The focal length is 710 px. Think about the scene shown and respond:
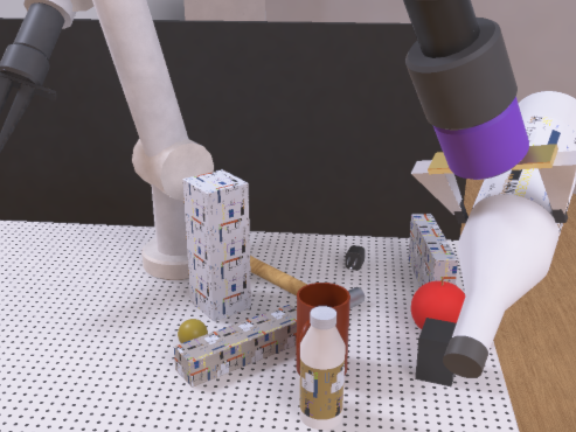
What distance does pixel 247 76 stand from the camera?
137.8 centimetres

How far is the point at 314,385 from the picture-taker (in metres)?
0.821

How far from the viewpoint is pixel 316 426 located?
84.4 centimetres

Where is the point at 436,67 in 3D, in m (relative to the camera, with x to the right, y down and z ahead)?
(0.104, -0.104, 0.498)

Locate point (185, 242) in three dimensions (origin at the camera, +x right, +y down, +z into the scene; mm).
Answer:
(-173, 44, 1189)

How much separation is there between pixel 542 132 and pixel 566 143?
0.073 feet

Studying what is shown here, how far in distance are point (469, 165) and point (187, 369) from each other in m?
0.516

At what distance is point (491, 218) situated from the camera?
0.580 m

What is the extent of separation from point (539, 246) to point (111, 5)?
0.698 metres

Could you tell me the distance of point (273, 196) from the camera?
1472 millimetres

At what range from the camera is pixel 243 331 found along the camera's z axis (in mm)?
972

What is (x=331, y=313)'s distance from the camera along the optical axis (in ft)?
2.657

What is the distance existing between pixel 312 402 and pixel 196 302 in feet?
1.082

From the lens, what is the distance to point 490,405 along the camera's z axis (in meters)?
0.887

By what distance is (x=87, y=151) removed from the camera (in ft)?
4.842

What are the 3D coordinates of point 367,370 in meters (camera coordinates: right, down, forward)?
(0.107, 0.209, 0.954)
